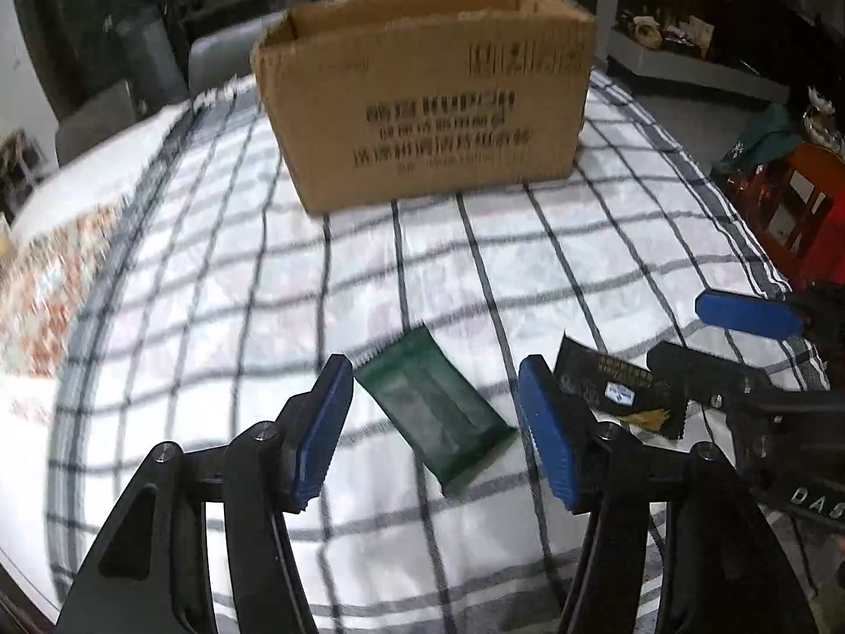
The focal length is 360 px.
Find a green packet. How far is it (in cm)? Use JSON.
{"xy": [433, 406], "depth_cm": 18.4}
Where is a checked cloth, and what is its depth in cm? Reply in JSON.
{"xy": [587, 247], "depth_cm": 25.5}
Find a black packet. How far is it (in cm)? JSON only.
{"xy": [616, 388], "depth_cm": 17.9}
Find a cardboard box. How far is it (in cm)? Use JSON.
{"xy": [428, 105], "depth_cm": 22.3}
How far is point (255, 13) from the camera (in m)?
2.268
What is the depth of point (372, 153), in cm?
24.8
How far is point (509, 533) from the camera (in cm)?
14.6
